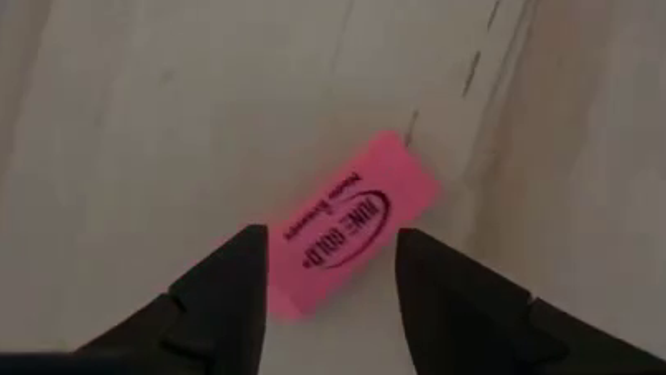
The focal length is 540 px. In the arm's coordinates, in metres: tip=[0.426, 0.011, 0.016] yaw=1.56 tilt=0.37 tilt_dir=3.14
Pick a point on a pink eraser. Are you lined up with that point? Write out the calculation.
Pink eraser: at (349, 225)
Going straight down, the gripper lands at: (336, 247)
Offset right in the picture ≈ 0.003 m
Offset up in the picture ≈ 0.005 m
Picture right, in the arm's axes = (cos(yaw), sin(yaw)) = (cos(1.56), sin(1.56)) = (0.011, 1.000)
Picture up, in the arm's axes = (-sin(yaw), cos(yaw)) = (-1.000, 0.011)
Move = offset right · picture right + offset up · picture up = 0.003 · (0.011, 1.000) + 0.005 · (-1.000, 0.011) = (-0.005, 0.003) m
Goal = tip + move = (0.426, 0.011) + (-0.005, 0.003) = (0.421, 0.014) m
Distance to move = √((-0.005)² + 0.003²) = 0.006 m
Lined up (within 0.02 m)? 0.006 < 0.02, so yes
